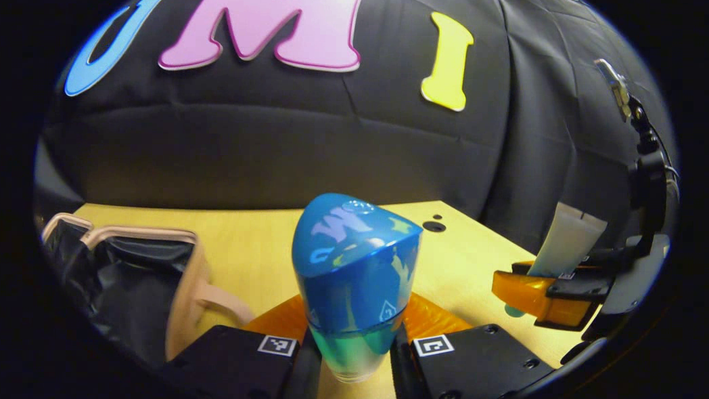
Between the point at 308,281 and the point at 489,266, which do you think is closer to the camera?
the point at 308,281

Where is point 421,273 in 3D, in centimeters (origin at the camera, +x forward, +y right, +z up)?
(30.4, 9.9, -12.8)

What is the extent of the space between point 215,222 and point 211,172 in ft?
0.374

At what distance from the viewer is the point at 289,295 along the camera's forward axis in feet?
0.804

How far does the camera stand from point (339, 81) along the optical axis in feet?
1.093

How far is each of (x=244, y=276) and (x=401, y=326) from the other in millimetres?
257

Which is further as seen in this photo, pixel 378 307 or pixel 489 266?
pixel 489 266

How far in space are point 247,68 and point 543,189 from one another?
86.1 centimetres

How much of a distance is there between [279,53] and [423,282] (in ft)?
1.507

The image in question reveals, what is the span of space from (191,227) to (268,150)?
240 millimetres

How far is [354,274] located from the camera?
60 mm

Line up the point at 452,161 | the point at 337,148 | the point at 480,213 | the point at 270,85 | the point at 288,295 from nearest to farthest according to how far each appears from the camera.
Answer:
the point at 288,295, the point at 270,85, the point at 337,148, the point at 452,161, the point at 480,213

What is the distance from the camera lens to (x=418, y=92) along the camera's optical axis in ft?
1.299

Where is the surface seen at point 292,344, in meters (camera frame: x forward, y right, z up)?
(0.066, -0.025, -0.066)

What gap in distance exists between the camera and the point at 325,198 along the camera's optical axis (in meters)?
0.088

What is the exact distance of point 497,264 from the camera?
0.318m

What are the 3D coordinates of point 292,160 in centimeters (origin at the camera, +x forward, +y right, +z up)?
(39.7, -11.7, 8.1)

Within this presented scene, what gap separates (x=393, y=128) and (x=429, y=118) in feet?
0.322

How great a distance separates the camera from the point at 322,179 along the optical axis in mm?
445

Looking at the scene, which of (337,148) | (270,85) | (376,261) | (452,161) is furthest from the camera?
(452,161)

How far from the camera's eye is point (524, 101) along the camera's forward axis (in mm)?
487

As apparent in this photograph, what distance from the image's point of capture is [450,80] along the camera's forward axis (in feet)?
1.335

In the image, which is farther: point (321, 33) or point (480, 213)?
point (480, 213)
